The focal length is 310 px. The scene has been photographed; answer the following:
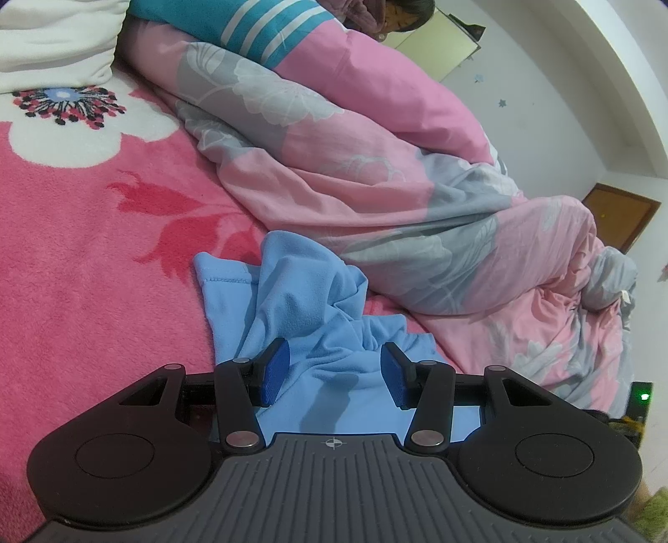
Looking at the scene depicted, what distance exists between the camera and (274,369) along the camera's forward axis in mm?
112

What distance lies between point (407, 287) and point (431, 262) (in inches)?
1.36

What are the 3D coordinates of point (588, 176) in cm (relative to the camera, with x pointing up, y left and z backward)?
(87.0, -221.5, -196.3)

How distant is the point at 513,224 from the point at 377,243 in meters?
0.171

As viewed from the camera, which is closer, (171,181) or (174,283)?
(174,283)

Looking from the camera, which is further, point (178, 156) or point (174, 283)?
point (178, 156)

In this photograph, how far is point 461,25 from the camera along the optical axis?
4.455 feet

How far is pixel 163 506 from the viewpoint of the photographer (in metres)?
0.038

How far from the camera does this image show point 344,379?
15.5 centimetres

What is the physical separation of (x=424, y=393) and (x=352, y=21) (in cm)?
86.0

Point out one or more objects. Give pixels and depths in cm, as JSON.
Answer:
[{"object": "blue garment", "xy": [317, 317], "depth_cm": 17.2}, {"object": "quilt", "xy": [375, 175], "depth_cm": 27.2}, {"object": "pink blanket", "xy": [84, 259], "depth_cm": 10.3}]

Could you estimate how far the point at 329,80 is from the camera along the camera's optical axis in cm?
27.4

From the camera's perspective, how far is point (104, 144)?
0.164m

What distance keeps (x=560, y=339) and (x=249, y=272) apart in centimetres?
43.4

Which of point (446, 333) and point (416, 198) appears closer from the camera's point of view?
point (416, 198)

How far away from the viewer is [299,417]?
0.130 metres

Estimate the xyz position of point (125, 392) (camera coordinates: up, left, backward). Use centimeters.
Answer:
(-3.3, 6.0, -7.1)

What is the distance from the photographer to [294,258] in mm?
178
